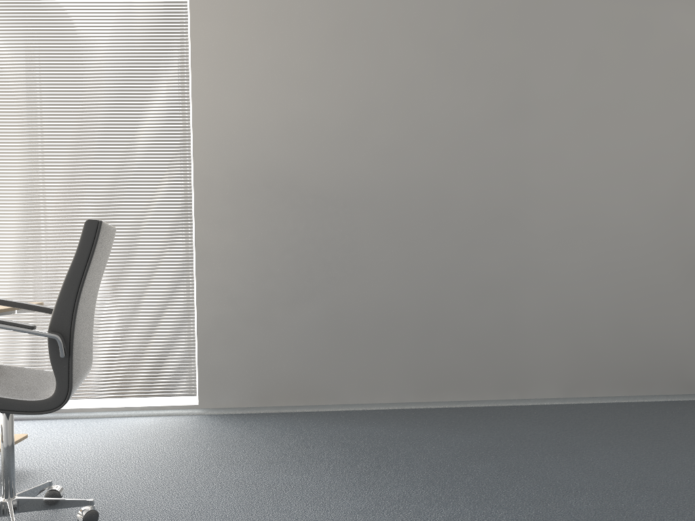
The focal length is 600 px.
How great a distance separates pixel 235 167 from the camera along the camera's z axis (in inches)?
139

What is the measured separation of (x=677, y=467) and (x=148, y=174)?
310cm

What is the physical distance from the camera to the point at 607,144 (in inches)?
142

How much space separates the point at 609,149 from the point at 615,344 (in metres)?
1.18

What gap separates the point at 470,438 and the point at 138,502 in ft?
5.11

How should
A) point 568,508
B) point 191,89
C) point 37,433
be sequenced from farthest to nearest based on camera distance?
point 191,89 → point 37,433 → point 568,508

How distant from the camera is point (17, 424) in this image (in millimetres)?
3385

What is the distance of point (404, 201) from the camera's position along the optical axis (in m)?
3.57

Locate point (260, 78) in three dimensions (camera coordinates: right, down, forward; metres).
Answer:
(-0.51, -1.07, 3.53)

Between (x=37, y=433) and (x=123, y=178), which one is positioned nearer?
(x=37, y=433)

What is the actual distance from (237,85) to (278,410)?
1.92 meters

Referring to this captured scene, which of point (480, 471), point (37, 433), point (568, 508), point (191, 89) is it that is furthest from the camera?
point (191, 89)

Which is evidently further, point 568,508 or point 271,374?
point 271,374

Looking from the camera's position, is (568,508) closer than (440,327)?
Yes

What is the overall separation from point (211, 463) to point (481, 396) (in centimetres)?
168

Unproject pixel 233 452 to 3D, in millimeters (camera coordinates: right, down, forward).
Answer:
(-533, 901, 2820)

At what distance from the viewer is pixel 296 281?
3549 millimetres

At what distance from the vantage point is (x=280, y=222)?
3.54m

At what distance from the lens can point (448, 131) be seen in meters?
3.57

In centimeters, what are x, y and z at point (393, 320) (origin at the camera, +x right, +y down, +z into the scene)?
(27, 36, 357)

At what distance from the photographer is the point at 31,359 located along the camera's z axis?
3.56m

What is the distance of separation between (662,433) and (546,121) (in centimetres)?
183

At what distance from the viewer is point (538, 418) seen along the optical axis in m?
3.28
